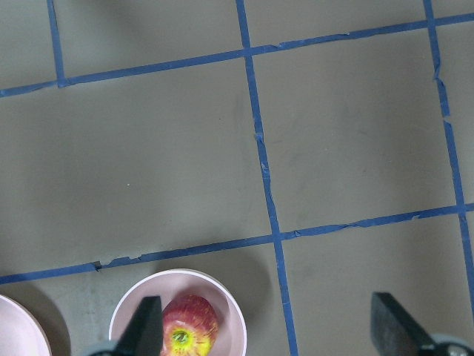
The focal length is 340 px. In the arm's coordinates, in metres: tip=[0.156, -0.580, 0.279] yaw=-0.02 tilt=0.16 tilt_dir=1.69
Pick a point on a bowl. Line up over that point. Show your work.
Bowl: at (172, 283)
Spot straight below the gripper: (254, 237)
Gap right in the picture ≈ -0.106 m
Gap up in the picture ≈ -0.057 m
Picture right, in the arm's axes = (cos(yaw), sin(yaw)) = (cos(-0.02), sin(-0.02)) = (1.000, -0.020)
Picture up, in the arm's axes = (-sin(yaw), cos(yaw)) = (0.020, 1.000)
Move = gap right * picture right + gap up * picture up = -0.106 * (1.000, -0.020) + (-0.057) * (0.020, 1.000) = (-0.107, -0.055) m
Target = tip + move = (0.156, -0.580) + (-0.107, -0.055) = (0.049, -0.635) m
Length of the move = sqrt((-0.107)^2 + (-0.055)^2) = 0.120 m
Already lined up (within 0.02 m)? 0.120 >= 0.02, so no
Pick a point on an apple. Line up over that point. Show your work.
Apple: at (189, 318)
Spot straight below the gripper: (254, 237)
Gap right in the picture ≈ -0.076 m
Gap up in the picture ≈ -0.086 m
Picture right, in the arm's axes = (cos(yaw), sin(yaw)) = (cos(-0.02), sin(-0.02)) = (1.000, -0.020)
Picture up, in the arm's axes = (-sin(yaw), cos(yaw)) = (0.020, 1.000)
Move = gap right * picture right + gap up * picture up = -0.076 * (1.000, -0.020) + (-0.086) * (0.020, 1.000) = (-0.078, -0.084) m
Target = tip + move = (0.156, -0.580) + (-0.078, -0.084) = (0.078, -0.664) m
Length of the move = sqrt((-0.078)^2 + (-0.084)^2) = 0.115 m
Already lined up (within 0.02 m)? 0.115 >= 0.02, so no
